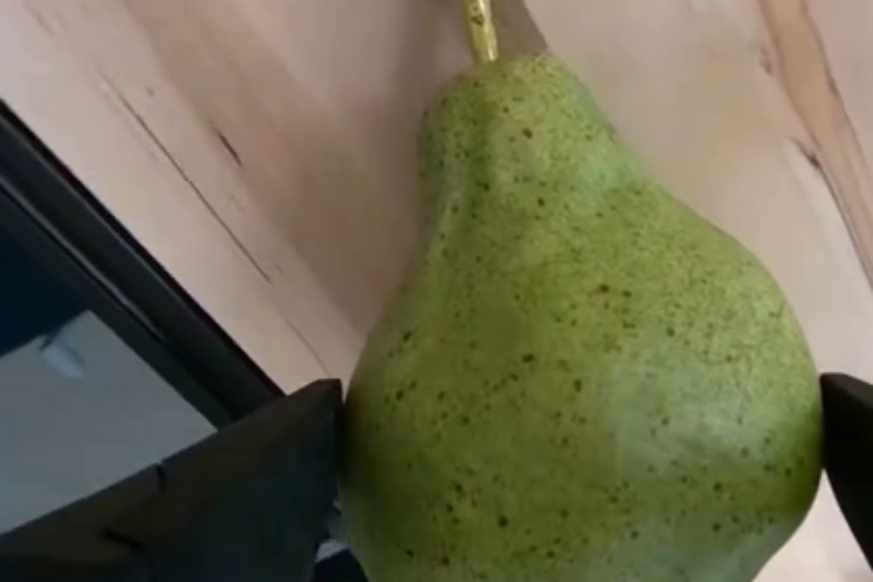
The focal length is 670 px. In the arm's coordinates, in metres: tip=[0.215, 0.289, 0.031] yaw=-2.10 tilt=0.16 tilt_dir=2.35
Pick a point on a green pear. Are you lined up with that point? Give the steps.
Green pear: at (573, 371)
Where the gripper would land: (591, 401)
Error right in the picture ≈ -0.004 m
Error up in the picture ≈ 0.020 m
Picture right, in the arm's axes = (cos(yaw), sin(yaw)) = (cos(-2.10), sin(-2.10)) = (-0.505, -0.863)
Picture up, in the arm's axes = (-sin(yaw), cos(yaw)) = (0.863, -0.505)
Move = error right × picture right + error up × picture up = -0.004 × (-0.505, -0.863) + 0.020 × (0.863, -0.505) = (0.019, -0.007) m
Target = tip + move = (0.215, 0.289) + (0.019, -0.007) = (0.234, 0.282) m
Distance to move = √(0.019² + (-0.007)²) = 0.02025 m
Lined up (within 0.02 m)? 0.02025 ≥ 0.02, so no
